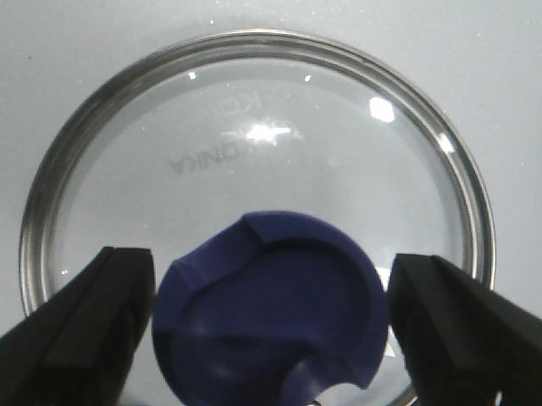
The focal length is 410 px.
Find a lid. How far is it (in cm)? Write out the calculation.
Location: (230, 124)
Edge pixels: (37, 176), (465, 151)
Apparent size = √((465 - 37)² + (176 - 151)²) = 429 px
Actual size ≈ 16.5 cm
Depth = focal length × actual size / apparent size = 410 × 16.5 / 429 = 15.8 cm
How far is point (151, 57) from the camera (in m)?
0.152
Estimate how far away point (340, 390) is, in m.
0.175
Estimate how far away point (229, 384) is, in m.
0.109
